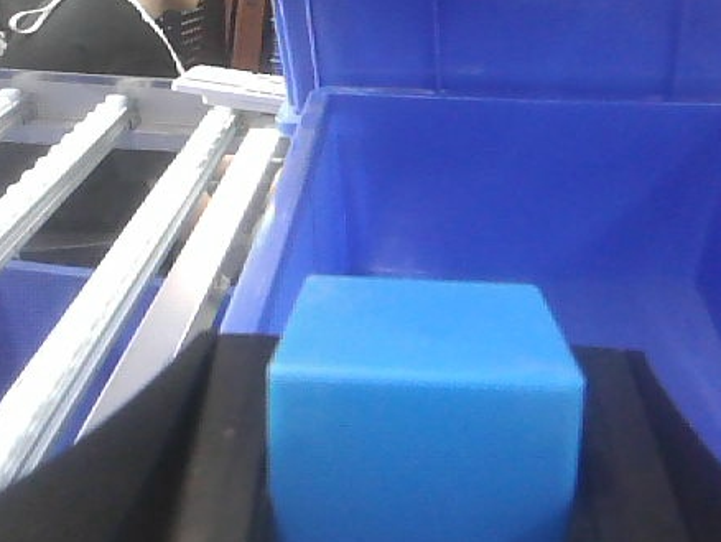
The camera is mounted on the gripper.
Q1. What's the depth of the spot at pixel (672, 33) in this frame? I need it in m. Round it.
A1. Roughly 0.61m

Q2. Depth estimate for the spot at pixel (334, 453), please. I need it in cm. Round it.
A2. Roughly 9cm

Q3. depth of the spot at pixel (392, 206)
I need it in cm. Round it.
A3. Roughly 68cm

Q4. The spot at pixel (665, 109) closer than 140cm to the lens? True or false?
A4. True

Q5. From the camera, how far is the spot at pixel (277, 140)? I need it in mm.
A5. Roughly 959mm

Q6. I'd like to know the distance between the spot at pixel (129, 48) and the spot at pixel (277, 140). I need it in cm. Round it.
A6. Roughly 58cm

